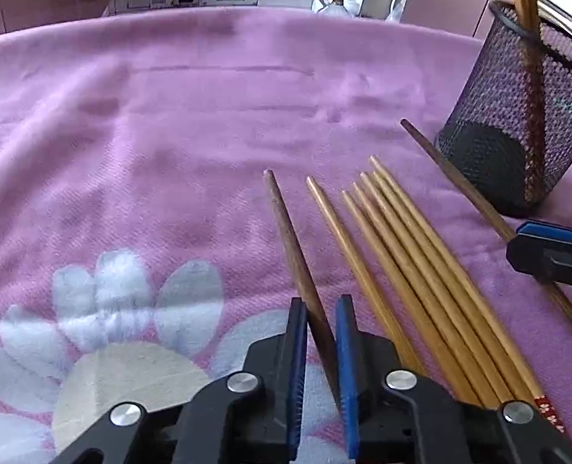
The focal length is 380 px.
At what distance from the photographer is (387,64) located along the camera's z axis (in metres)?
0.26

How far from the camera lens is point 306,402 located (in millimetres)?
116

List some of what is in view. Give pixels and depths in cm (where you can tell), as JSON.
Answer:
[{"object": "purple cloth", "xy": [69, 158], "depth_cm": 16.4}, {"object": "mesh cup", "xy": [533, 120]}]

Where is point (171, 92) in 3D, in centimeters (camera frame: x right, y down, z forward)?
(-6.8, -8.0, 20.4)

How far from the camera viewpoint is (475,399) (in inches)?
4.47

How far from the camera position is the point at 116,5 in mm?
1791

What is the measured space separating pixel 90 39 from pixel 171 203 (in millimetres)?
173

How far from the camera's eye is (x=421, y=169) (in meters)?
0.19

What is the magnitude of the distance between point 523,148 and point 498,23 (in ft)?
0.20

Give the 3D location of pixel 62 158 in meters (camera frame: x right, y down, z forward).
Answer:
(-0.112, -0.034, 0.163)

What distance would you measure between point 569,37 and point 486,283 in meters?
0.15

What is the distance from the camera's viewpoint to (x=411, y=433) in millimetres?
64

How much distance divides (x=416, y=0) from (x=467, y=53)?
40.50 inches

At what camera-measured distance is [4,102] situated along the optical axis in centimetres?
18.4

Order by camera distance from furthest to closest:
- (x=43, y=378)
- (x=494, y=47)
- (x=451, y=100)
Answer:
(x=451, y=100) > (x=494, y=47) > (x=43, y=378)

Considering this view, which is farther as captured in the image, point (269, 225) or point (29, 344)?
point (269, 225)

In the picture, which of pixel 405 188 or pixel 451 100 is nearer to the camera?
pixel 405 188

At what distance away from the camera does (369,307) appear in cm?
14.0
